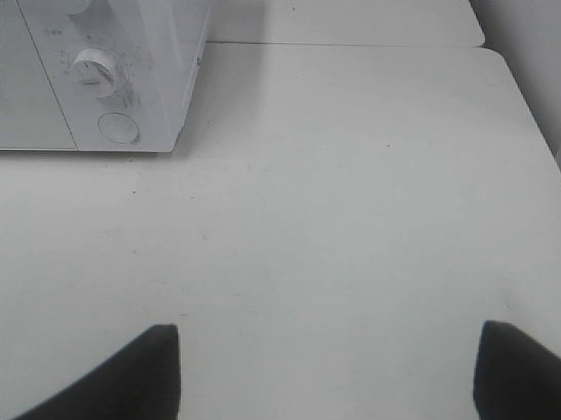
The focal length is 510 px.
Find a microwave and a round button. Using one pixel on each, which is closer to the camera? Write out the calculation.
Microwave: pixel (99, 72), depth ≈ 42.6 cm
Round button: pixel (117, 127), depth ≈ 48.8 cm
Depths: 42.6 < 48.8
Answer: microwave
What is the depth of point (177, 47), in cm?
51.3
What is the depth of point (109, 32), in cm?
41.7
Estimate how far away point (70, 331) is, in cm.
39.7
